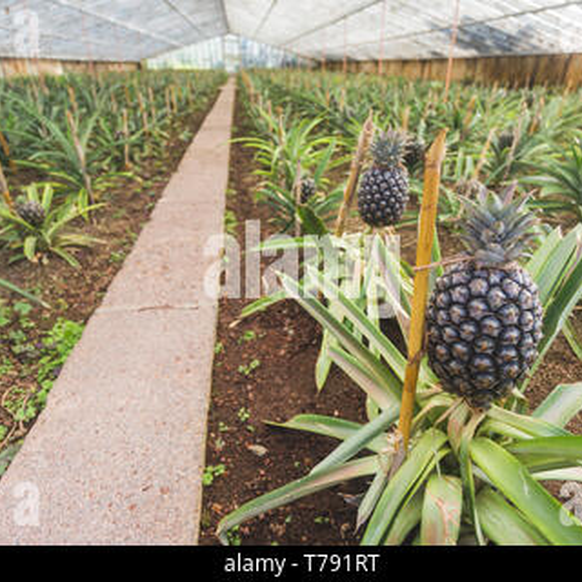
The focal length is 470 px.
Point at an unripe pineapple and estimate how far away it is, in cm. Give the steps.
Position in the image: (486, 306)
Edges: (475, 406), (508, 188)
Size in pixels = √((508 − 475)² + (406 − 188)²) = 220 px
Physical size ≈ 25.7 cm
Depth = focal length × physical size / size in pixels = 470 × 25.7 / 220 = 54.9 cm
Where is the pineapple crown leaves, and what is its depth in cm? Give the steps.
Position in the image: (497, 228)
Edges: (490, 266), (508, 186)
Size in pixels = √((508 − 490)² + (266 − 186)²) = 82 px
Physical size ≈ 9.4 cm
Depth = focal length × physical size / size in pixels = 470 × 9.4 / 82 = 53.9 cm
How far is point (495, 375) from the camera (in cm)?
55.8
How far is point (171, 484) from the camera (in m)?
0.79
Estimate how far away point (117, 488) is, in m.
0.79
